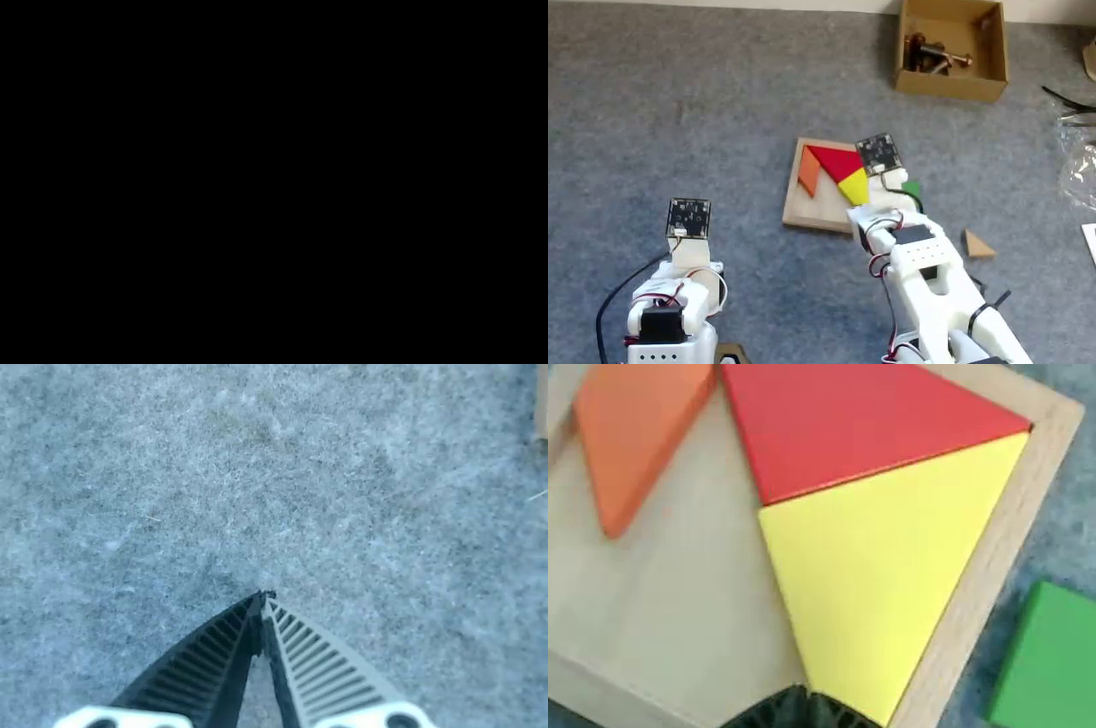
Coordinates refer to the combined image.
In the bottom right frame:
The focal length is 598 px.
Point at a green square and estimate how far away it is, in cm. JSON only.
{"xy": [1085, 672], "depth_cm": 13.8}
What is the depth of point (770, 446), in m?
0.143
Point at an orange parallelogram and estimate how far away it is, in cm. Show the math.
Position in the image: (640, 400)
Edge pixels: (589, 368), (687, 430)
Size in the image = sqrt((687 - 589)**2 + (430 - 368)**2) = 116 px
Real size ~ 2.7 cm
Depth = focal length * real size / size in the image = 598 * 2.7 / 116 = 13.9 cm
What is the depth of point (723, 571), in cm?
14.6
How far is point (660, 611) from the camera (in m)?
0.144
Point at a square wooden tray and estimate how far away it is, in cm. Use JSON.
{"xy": [1043, 473], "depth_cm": 14.6}
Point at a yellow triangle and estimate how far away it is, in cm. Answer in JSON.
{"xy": [886, 566], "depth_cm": 14.0}
